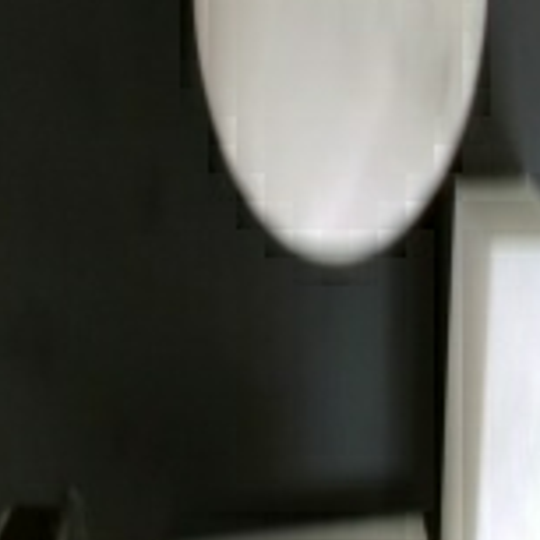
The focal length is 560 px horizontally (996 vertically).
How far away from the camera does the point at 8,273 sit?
0.164 meters

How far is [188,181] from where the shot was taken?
0.517ft

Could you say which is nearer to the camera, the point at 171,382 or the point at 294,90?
the point at 294,90

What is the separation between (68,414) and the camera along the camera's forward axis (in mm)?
173

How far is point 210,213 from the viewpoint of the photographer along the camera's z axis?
0.522 ft

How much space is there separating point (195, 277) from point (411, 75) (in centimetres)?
8.5

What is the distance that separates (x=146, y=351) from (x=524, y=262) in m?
0.105

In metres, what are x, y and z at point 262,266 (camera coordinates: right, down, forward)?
(-0.002, -0.001, 0.162)

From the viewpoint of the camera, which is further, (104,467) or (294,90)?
(104,467)

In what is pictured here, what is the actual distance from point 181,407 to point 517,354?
3.75 inches

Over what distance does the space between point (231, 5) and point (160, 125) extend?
5.9cm

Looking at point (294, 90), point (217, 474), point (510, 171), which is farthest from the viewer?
point (217, 474)

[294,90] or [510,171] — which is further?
[510,171]

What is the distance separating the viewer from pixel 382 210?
0.349ft

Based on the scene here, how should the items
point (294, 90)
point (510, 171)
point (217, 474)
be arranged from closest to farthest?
point (294, 90) < point (510, 171) < point (217, 474)

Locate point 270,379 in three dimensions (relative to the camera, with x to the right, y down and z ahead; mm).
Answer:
(0, 19, 169)

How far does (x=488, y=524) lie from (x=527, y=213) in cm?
4.6

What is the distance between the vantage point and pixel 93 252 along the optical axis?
6.39 inches

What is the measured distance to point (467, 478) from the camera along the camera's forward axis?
0.147 meters

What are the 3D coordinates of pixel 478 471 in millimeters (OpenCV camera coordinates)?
(53, 29, 139)

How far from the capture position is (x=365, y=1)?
0.296 ft

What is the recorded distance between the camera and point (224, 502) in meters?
0.177
